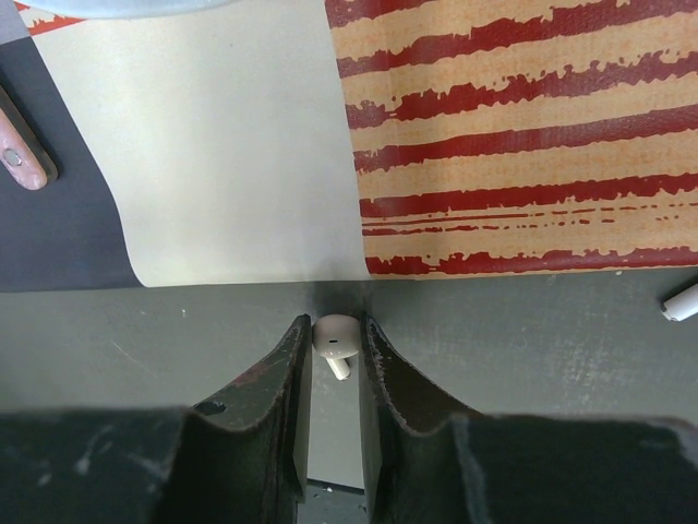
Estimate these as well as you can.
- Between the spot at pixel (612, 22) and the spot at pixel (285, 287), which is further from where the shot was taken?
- The spot at pixel (285, 287), it's more distant.
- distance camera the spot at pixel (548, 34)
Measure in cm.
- The camera is 9.0 centimetres from the spot at pixel (548, 34).
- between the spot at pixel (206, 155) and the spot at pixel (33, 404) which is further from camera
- The spot at pixel (33, 404) is deeper.
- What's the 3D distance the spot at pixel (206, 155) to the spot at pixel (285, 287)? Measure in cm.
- About 5.2 centimetres, straight-line.
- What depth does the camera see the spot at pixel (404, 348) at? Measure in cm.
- The spot at pixel (404, 348) sits about 15.3 centimetres away.
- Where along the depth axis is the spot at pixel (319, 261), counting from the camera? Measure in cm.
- The spot at pixel (319, 261) sits about 13.3 centimetres away.
